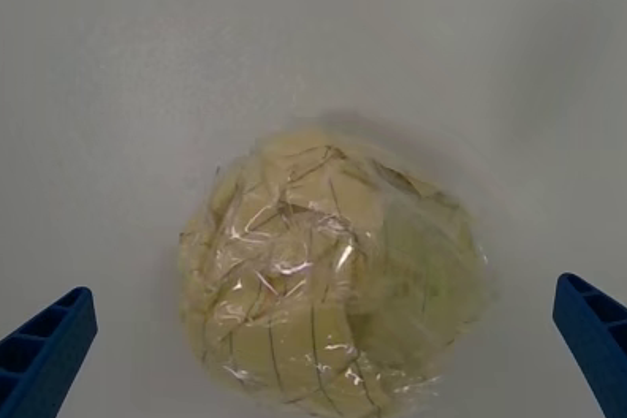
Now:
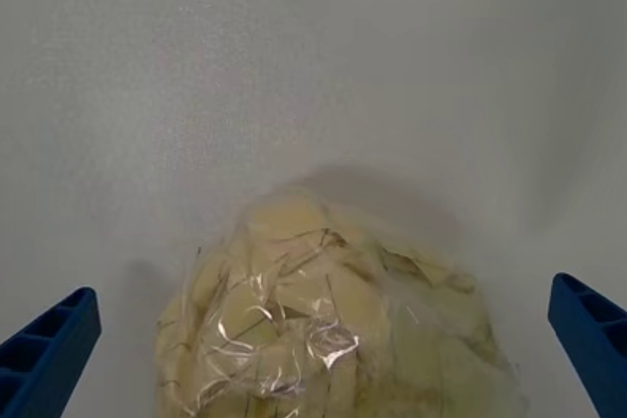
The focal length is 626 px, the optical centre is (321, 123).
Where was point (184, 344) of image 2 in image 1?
[205, 243]
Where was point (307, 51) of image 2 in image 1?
[314, 10]
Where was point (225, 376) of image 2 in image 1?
[242, 259]
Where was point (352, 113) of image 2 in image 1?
[352, 65]
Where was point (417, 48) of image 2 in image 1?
[410, 9]
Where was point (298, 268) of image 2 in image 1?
[305, 175]
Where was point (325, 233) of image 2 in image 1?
[328, 149]
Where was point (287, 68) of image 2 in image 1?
[295, 25]
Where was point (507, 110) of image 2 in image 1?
[489, 64]
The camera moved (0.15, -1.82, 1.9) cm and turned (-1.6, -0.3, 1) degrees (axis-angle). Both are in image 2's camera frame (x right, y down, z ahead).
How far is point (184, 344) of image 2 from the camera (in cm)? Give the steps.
Match in image 1: (205, 243)
Lens distortion: small
With the camera's turn undone = (205, 243) rotated by (1.6, 0.3, -1) degrees = (211, 227)
Disparity in y = 227 - 344 = -117 px
Pixels from centre = 227 - 123 = 104 px
Depth = (focal length * move down - pixels from centre * move ahead) / disparity = (626 * (-1.82) - 104 * 1.9) / (-117) = (-1139.32 - 197.6) / (-117) = -1336.92 / (-117) = 11.4 cm
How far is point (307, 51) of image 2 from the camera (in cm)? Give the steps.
Match in image 1: (314, 10)
Lens distortion: small
With the camera's turn undone = (314, 10) rotated by (1.6, 0.3, -1) degrees = (315, -8)
Disparity in y = -8 - 51 = -59 px
Pixels from centre = -8 - 123 = -131 px
Depth = (focal length * move down - pixels from centre * move ahead) / disparity = (626 * (-1.82) - (-131) * 1.9) / (-59) = (-1139.32 - (-248.9)) / (-59) = -890.42 / (-59) = 15.1 cm
